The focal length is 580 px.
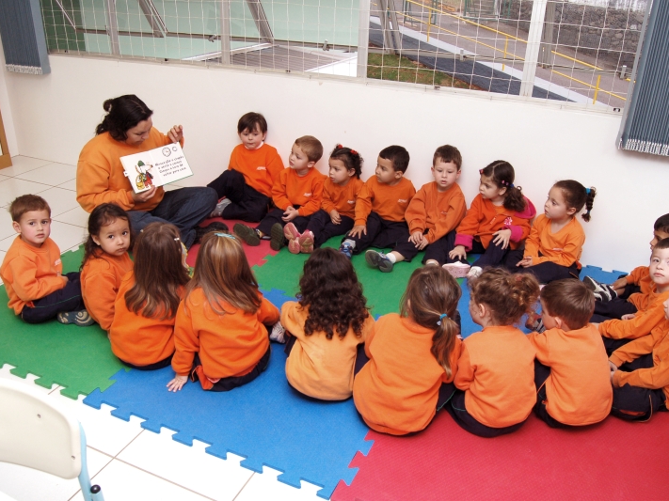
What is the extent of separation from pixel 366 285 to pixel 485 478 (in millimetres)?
1425

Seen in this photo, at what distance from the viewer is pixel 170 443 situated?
7.33 ft

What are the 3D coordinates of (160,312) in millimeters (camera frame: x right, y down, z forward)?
(-744, 265, 2495)

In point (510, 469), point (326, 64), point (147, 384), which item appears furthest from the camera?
point (326, 64)

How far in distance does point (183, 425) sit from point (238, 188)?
6.97 ft

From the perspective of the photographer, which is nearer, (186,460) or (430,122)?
(186,460)

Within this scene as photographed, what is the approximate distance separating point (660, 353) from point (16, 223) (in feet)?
9.55

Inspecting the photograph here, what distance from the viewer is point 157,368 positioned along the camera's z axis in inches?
102

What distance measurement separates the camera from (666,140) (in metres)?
3.06

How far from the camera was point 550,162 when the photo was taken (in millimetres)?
3428

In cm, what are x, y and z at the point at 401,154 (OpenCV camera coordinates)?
(42, -60, 367)

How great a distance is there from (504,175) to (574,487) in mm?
1884

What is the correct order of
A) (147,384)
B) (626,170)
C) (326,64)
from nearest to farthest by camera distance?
(147,384)
(626,170)
(326,64)

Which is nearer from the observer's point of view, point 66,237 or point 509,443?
point 509,443

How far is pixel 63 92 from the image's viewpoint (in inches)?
188

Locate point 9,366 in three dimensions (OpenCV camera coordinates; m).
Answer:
(-1.46, 0.52, 2.63)

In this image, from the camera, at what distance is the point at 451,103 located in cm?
355

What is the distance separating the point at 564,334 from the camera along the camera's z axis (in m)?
2.23

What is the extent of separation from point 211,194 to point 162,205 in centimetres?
32

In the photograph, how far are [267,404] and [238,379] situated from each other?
0.17 meters

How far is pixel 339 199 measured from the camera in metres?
3.93

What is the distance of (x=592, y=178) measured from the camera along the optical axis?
11.0ft

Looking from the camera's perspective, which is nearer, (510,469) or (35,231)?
(510,469)
